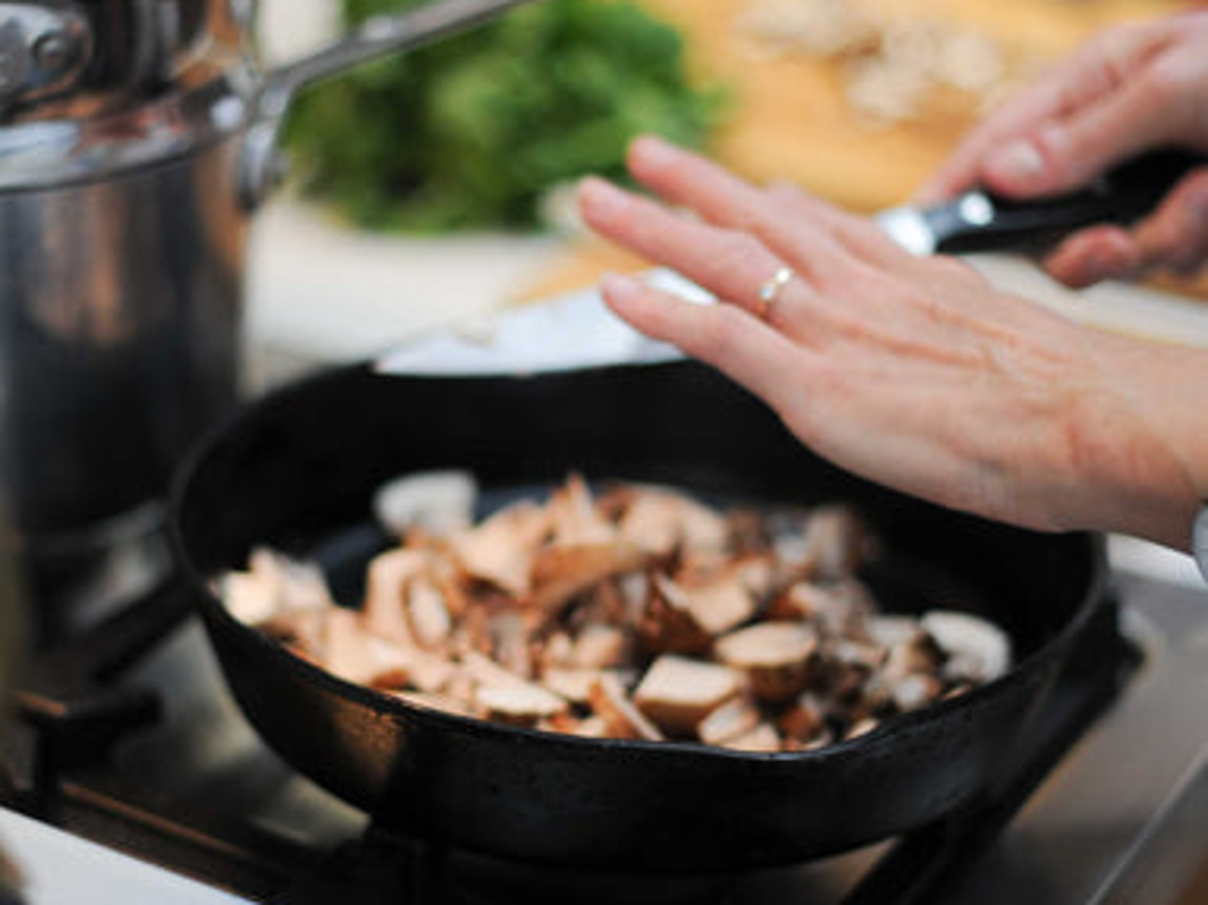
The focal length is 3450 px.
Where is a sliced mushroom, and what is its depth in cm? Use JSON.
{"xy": [686, 692], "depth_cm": 92.7}
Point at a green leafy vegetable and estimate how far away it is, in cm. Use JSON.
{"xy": [487, 99], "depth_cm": 137.2}
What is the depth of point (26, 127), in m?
0.939
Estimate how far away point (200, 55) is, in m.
0.978
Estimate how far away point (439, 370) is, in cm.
104.7
